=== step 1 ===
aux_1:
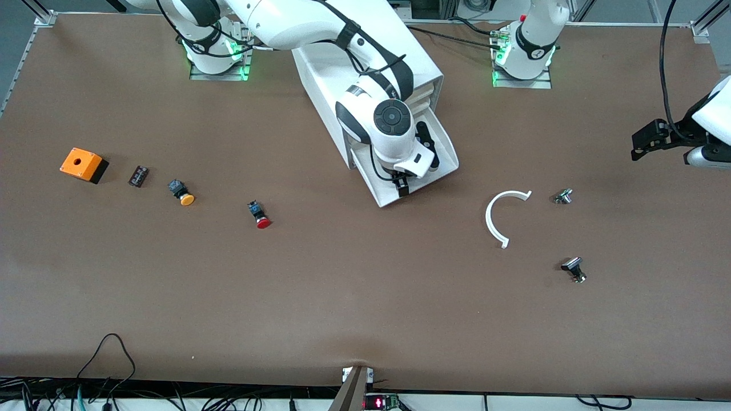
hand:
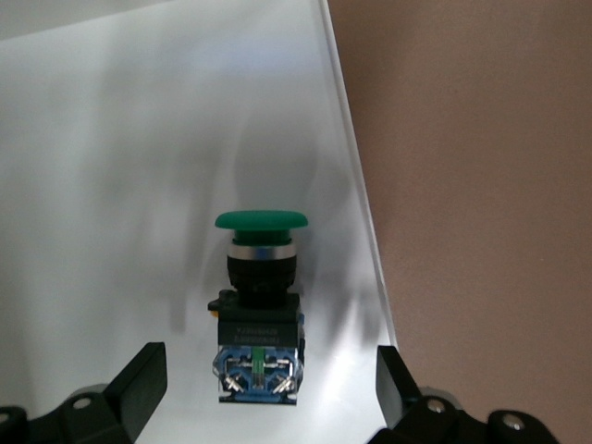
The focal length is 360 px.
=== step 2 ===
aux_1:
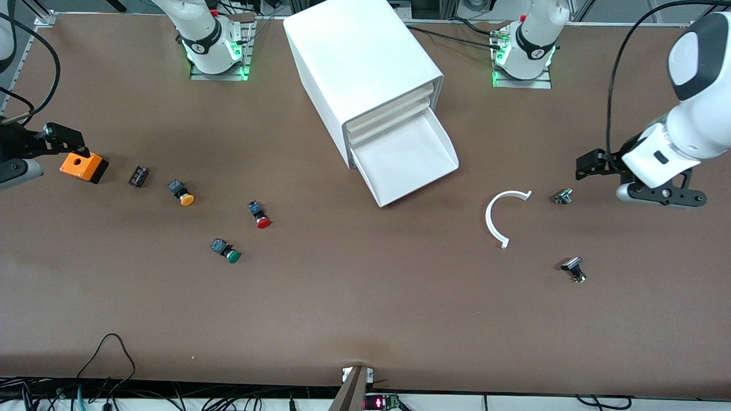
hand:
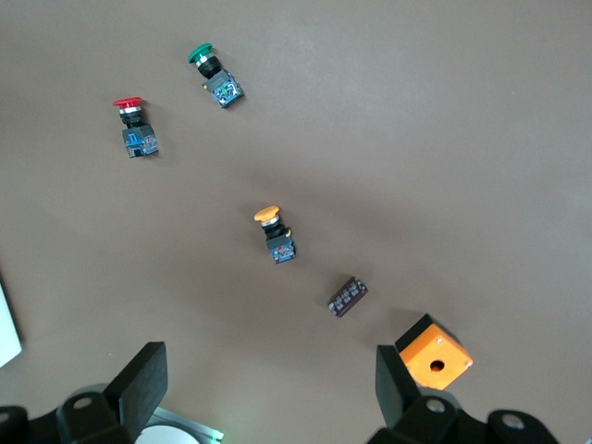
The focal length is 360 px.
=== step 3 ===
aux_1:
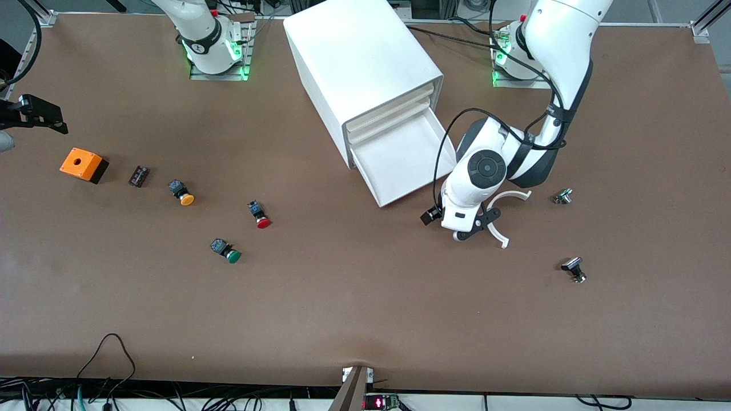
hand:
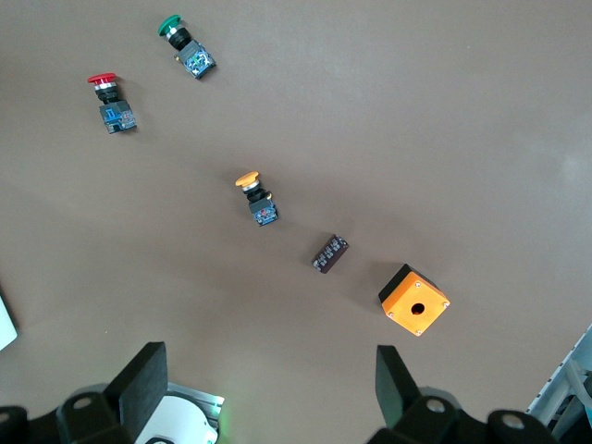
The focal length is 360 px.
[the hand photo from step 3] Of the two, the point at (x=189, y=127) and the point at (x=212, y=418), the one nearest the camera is the point at (x=189, y=127).
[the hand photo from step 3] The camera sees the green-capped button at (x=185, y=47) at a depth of 485 mm.
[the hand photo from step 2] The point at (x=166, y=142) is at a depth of 523 mm.
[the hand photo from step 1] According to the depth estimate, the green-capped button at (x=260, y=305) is 151 mm from the camera.
